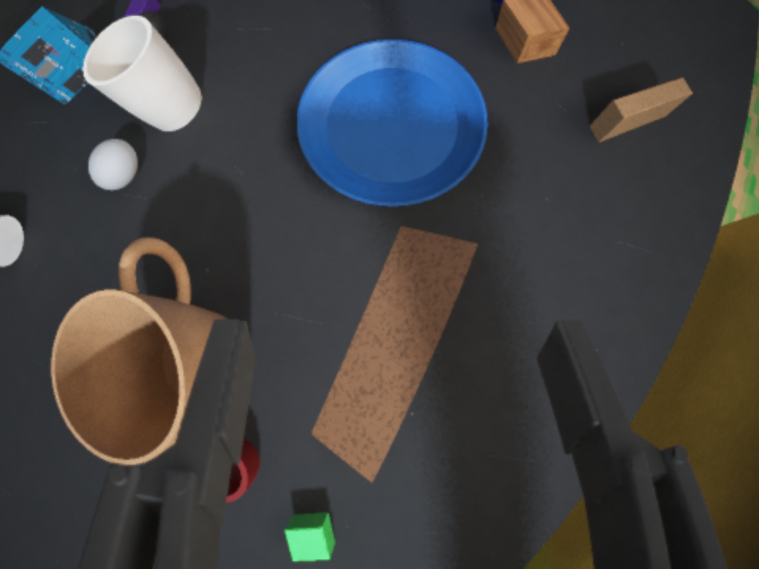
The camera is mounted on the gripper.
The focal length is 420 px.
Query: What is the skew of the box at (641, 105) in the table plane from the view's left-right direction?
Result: 23°
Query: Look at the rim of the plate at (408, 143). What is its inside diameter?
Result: 5 inches
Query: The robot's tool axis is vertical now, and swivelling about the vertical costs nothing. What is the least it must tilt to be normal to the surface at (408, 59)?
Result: 31°
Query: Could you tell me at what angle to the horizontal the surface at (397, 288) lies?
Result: 38°
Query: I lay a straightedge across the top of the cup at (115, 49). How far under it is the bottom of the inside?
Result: 4 inches
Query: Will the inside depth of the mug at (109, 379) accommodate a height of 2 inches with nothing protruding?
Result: yes
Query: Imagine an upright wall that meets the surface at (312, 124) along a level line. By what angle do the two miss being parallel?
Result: 58°
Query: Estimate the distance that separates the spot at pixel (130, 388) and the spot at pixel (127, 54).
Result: 10 inches
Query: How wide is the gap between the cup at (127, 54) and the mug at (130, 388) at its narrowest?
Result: 4 inches
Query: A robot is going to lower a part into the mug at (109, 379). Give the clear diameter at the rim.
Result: 3 inches
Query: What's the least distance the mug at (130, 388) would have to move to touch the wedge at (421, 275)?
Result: 2 inches
